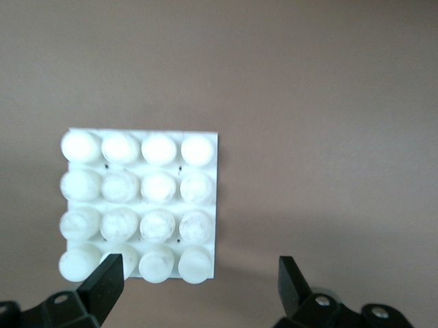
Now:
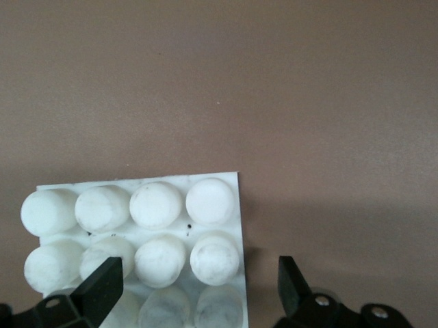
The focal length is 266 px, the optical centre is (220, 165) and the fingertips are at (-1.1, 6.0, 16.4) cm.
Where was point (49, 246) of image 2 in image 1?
[80, 170]
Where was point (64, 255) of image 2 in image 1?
[91, 176]
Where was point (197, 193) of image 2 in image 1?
[188, 144]
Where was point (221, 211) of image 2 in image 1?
[204, 157]
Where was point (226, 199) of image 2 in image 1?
[208, 151]
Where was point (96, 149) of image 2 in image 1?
[116, 108]
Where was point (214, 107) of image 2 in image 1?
[207, 87]
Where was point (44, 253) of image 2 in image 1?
[76, 174]
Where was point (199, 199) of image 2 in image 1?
[190, 148]
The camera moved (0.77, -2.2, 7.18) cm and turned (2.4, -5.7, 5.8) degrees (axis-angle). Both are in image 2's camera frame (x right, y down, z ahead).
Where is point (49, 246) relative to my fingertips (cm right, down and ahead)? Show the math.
Same point in image 1: (80, 170)
Lens distortion: small
Corrected for the turn = (80, 170) rotated by (-2.4, 5.7, -5.8) degrees = (114, 193)
Disparity in x = 114 - 49 = 65 px
Pixels from centre = 114 - 220 = -106 px
Depth = (focal length * move right - pixels from centre * move ahead) / disparity = (266 * 0.77 - (-106) * 7.18) / 65 = (204.82 - (-761.08)) / 65 = 965.9 / 65 = 14.9 cm
Right of the camera = (x - centre x) * depth / focal length = (49 - 220) * 14.9 / 266 = -9.6 cm
Down from the camera = (y - centre y) * depth / focal length = (246 - 165) * 14.9 / 266 = 4.5 cm
From the fingertips = (right, down, depth) - fingertips = (-9.6, 4.5, 14.9) - (-1.1, 6.0, 16.4) = (-8.5, -1.5, -1.5) cm
Is that point where the fingertips would close? no
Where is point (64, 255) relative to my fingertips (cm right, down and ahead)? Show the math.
Same point in image 1: (91, 176)
Lens distortion: small
Corrected for the turn = (91, 176) rotated by (-2.4, 5.7, -5.8) degrees = (124, 198)
Disparity in x = 124 - 64 = 60 px
Pixels from centre = 124 - 220 = -96 px
Depth = (focal length * move right - pixels from centre * move ahead) / disparity = (266 * 0.77 - (-96) * 7.18) / 60 = (204.82 - (-689.28)) / 60 = 894.1 / 60 = 14.9 cm
Right of the camera ≈ -8.9 cm
Down from the camera ≈ 5.1 cm
From the fingertips = (right, down, depth) - fingertips = (-8.9, 5.1, 14.9) - (-1.1, 6.0, 16.4) = (-7.8, -0.9, -1.5) cm
Is that point where the fingertips would close? no
